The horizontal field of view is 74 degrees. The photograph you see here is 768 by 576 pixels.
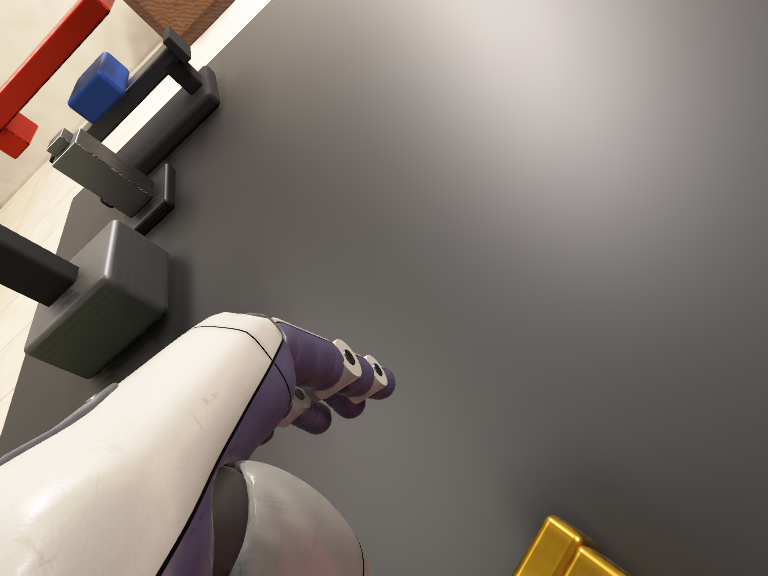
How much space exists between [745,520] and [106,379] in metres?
0.594

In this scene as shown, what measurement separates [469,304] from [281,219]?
27.2 cm

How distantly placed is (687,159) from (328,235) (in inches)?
11.18

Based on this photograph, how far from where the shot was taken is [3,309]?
3877 mm

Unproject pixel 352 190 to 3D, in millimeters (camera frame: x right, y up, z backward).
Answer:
(-30, 91, -480)

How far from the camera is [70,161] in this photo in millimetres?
683

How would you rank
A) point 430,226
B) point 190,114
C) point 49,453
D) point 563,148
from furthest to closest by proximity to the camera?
point 190,114 > point 430,226 > point 563,148 > point 49,453

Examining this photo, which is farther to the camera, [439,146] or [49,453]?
[439,146]

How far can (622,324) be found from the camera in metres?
0.263

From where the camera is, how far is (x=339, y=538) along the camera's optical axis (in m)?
0.098

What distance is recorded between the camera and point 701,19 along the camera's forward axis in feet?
1.106

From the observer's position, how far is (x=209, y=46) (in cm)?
433.7

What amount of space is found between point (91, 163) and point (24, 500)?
29.18 inches

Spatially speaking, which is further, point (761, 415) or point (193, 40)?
point (193, 40)

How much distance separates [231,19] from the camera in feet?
14.341

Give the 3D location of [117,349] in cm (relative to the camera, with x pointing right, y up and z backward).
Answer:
(-30.2, -7.0, -58.1)

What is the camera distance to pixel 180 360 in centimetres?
11.0

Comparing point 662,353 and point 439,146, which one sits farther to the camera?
point 439,146

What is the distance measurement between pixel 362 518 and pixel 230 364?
217 mm

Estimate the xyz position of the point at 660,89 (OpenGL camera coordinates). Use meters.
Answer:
(0.177, 0.127, -0.327)

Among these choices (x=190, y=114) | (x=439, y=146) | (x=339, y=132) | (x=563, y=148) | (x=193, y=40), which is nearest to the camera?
(x=563, y=148)

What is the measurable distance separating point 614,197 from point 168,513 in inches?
11.76

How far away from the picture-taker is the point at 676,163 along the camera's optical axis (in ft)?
0.962
